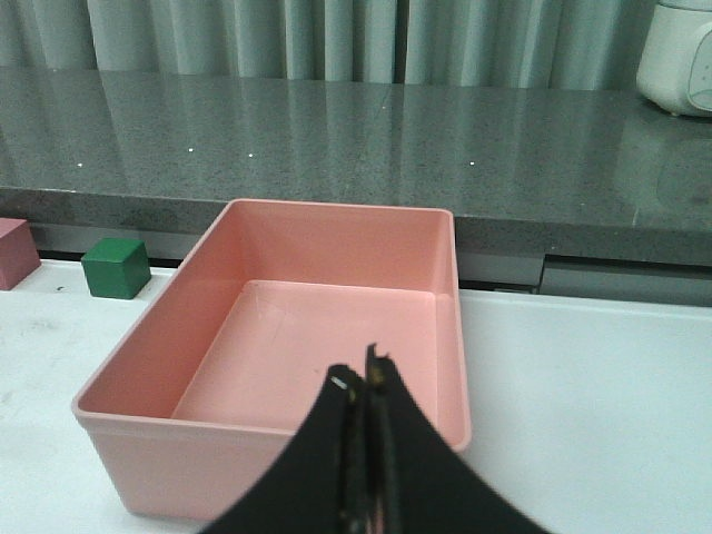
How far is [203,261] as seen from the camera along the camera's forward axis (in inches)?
19.88

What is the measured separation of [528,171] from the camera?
2.276 ft

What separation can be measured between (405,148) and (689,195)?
350 mm

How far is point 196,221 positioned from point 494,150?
41.6 centimetres

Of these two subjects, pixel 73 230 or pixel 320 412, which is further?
pixel 73 230

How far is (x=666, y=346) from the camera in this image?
0.537 metres

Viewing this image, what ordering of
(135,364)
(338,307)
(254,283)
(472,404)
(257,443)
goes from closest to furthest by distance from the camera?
(257,443), (135,364), (472,404), (338,307), (254,283)

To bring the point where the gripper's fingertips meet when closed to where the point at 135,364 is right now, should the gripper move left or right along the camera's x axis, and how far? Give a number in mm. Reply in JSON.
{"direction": "left", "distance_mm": 159}

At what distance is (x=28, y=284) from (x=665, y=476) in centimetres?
65.4

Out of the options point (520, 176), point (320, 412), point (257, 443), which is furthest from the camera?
point (520, 176)

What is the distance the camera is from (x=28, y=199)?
638 mm

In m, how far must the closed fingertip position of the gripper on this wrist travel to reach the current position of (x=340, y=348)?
0.415

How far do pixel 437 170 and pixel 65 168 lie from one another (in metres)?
0.466

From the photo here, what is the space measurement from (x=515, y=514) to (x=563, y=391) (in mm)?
459

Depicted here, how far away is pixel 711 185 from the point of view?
65.5cm

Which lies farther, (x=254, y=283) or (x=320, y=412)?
(x=254, y=283)

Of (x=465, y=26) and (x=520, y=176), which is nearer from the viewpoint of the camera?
(x=520, y=176)

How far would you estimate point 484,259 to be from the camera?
612 mm

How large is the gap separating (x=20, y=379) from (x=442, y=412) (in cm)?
37.4

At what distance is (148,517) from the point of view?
37.7 centimetres

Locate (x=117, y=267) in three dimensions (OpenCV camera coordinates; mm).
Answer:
(-249, 14, 583)

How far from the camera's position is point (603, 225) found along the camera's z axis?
0.562 meters

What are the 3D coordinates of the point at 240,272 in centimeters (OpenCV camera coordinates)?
(-12.4, 2.0, 60.9)

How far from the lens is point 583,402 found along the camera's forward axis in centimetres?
47.3

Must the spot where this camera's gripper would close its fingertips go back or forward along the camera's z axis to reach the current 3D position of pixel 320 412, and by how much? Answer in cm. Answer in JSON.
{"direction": "back", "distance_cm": 2.5}

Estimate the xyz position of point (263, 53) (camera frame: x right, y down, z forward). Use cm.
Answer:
(-18.9, -42.3, 116.4)

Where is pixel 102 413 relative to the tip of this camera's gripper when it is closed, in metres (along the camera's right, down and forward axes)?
(-0.150, 0.062, 0.208)
